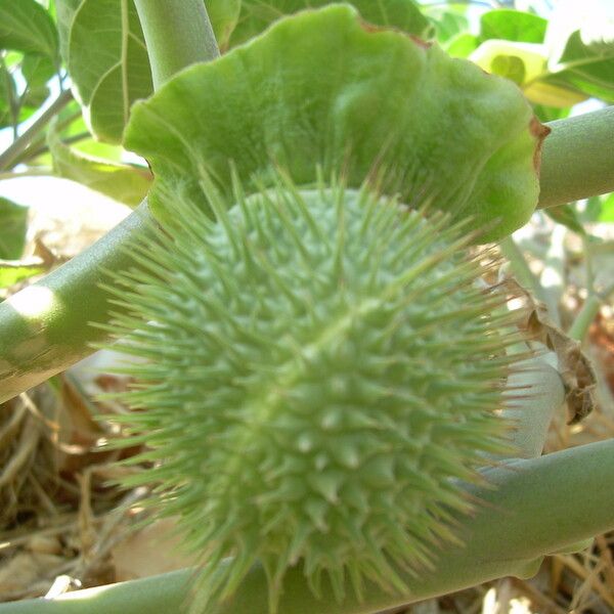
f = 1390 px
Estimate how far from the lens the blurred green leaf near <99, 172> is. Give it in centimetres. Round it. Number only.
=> 34
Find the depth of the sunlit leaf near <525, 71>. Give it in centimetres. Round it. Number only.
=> 36
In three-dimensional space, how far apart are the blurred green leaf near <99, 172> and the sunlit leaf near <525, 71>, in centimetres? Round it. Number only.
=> 11
